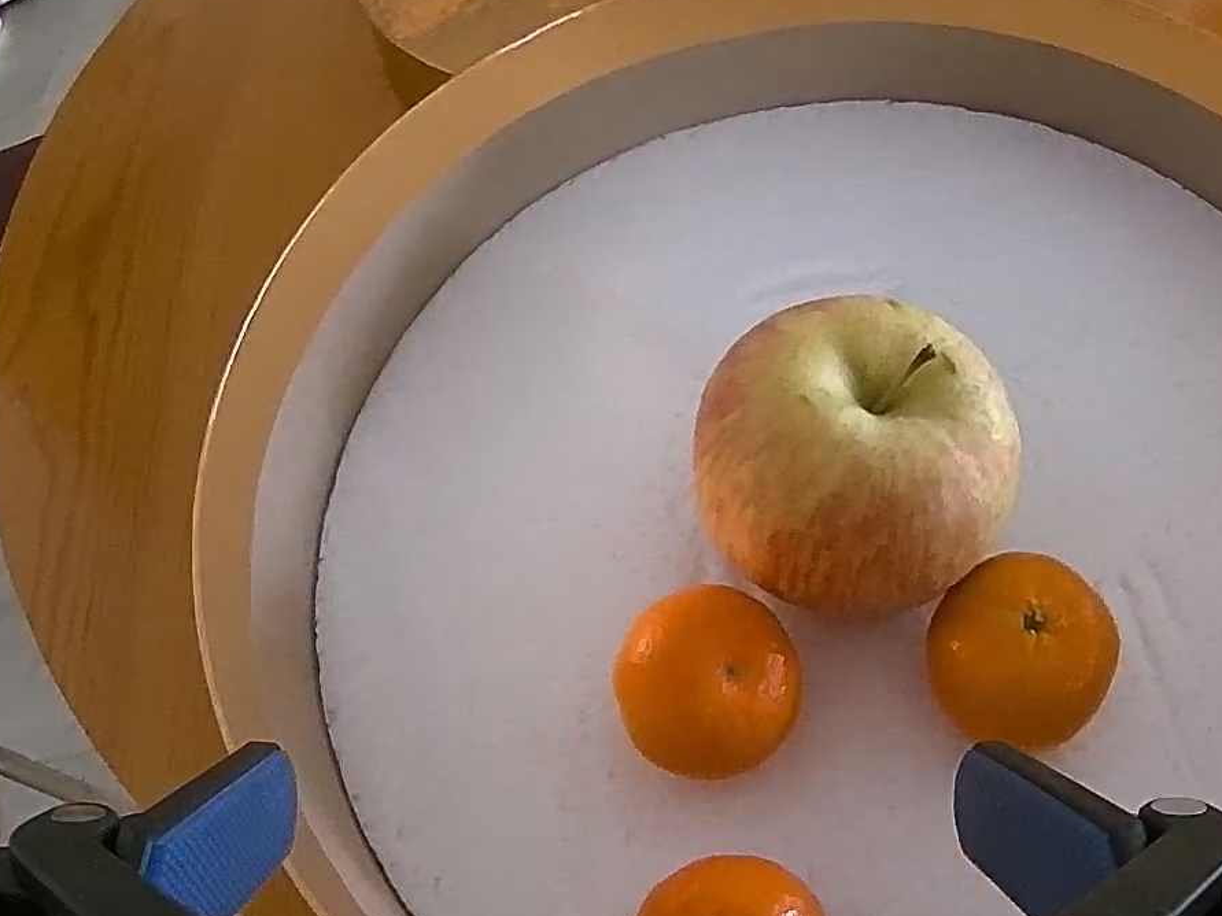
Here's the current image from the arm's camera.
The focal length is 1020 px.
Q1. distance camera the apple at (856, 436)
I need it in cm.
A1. Approx. 21.8 centimeters

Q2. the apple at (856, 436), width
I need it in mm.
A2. Approx. 76 millimeters

